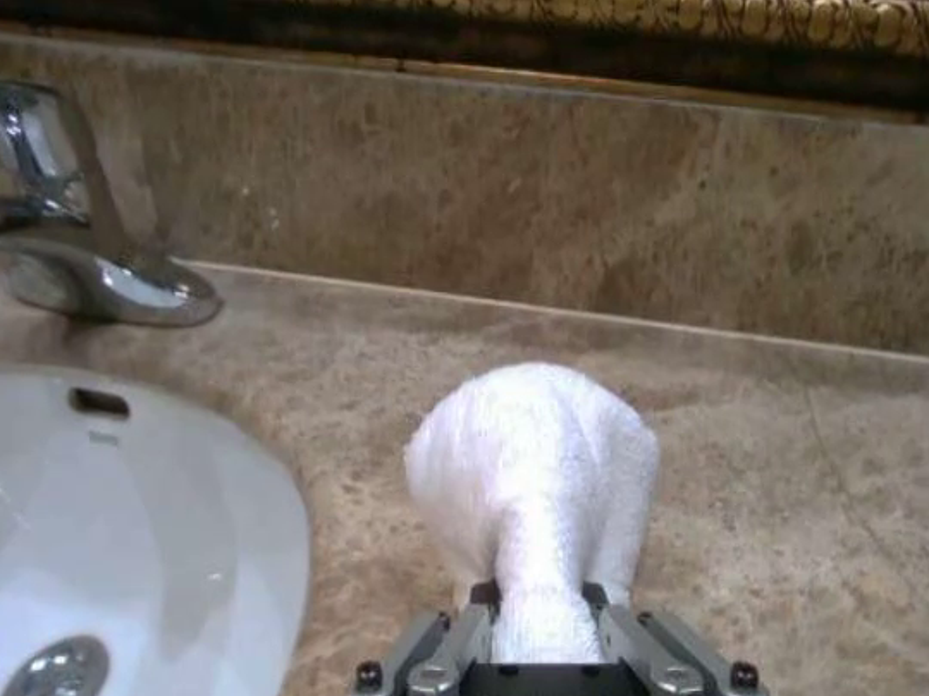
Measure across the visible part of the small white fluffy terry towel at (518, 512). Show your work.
True size ≈ 9.4 cm
Opposite edges: (420, 512), (647, 512)
Size in the image = 647 - 420 = 227 px
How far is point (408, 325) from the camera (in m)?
0.404
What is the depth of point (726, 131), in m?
0.365
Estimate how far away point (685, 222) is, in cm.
39.0
